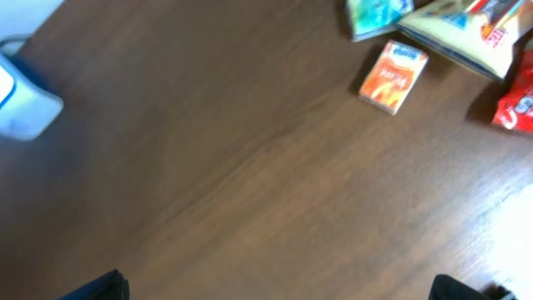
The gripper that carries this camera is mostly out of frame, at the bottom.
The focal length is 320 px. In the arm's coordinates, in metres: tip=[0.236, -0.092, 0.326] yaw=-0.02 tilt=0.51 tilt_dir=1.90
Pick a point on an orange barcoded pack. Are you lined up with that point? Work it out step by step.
Orange barcoded pack: pixel (397, 69)
Going straight down, the gripper lands at: (325, 212)
Error right in the image ~ 0.091 m
Error up in the image ~ 0.179 m
Image right, in the arm's axes = (cos(yaw), sin(yaw)) = (cos(-0.02), sin(-0.02)) = (1.000, -0.020)
Image up, in the arm's axes = (-sin(yaw), cos(yaw)) = (0.020, 1.000)
Move = error right * image right + error up * image up = 0.091 * (1.000, -0.020) + 0.179 * (0.020, 1.000) = (0.095, 0.177) m
Target = tip + move = (0.236, -0.092) + (0.095, 0.177) = (0.331, 0.085) m
Distance to move = sqrt(0.095**2 + 0.177**2) = 0.201 m
Lined up (within 0.02 m)? 0.201 >= 0.02, so no
